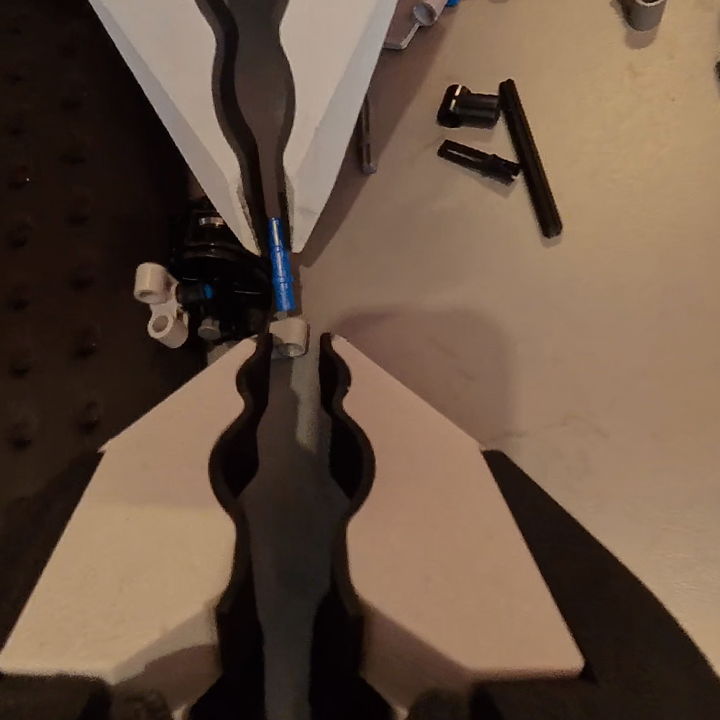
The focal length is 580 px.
the spot at pixel (613, 562) observed depth	3 inches.
the spot at pixel (182, 29) observed depth	4 inches.
the spot at pixel (72, 224) observed depth	7 inches.
